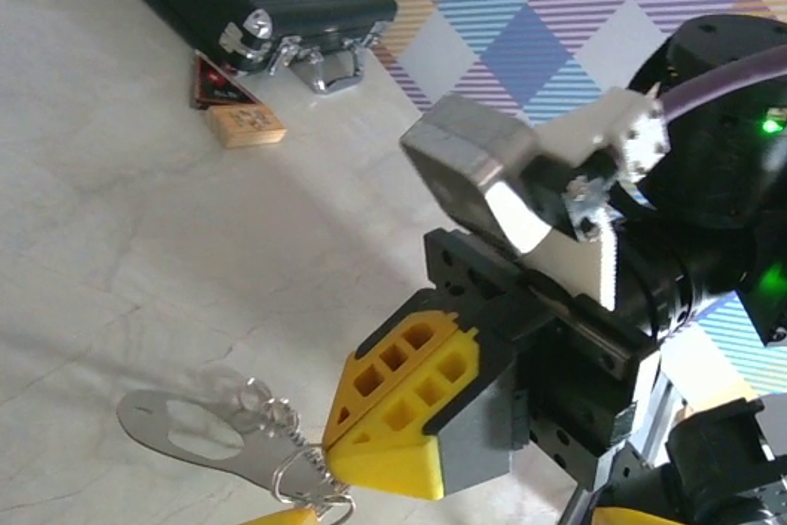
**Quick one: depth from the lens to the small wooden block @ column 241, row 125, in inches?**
17.5

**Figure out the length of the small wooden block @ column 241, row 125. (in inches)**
2.4

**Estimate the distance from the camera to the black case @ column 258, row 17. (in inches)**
17.9

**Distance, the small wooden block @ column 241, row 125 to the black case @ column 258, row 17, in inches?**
3.5

